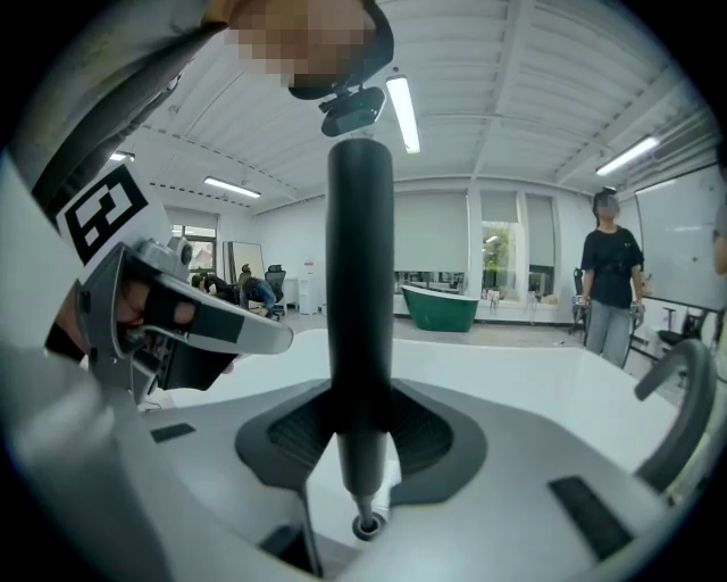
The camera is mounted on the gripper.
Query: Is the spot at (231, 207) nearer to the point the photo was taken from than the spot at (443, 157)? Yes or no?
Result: no
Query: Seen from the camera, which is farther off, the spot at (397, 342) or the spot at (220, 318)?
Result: The spot at (397, 342) is the farther one.
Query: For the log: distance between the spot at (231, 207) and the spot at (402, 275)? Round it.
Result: The distance is about 4.4 m.
